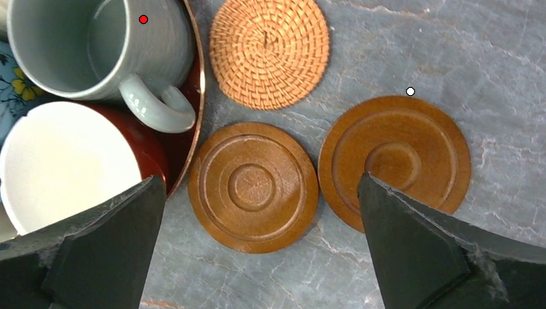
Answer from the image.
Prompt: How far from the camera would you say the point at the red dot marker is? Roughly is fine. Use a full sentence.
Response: From the lens, the point at the red dot marker is about 8 inches away.

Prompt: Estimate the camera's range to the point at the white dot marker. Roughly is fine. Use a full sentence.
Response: The image puts the point at the white dot marker at a depth of 10 inches.

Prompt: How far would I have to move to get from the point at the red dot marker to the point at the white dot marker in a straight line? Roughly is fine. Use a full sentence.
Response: The segment joining the point at the red dot marker and the point at the white dot marker has a length of 8 inches.

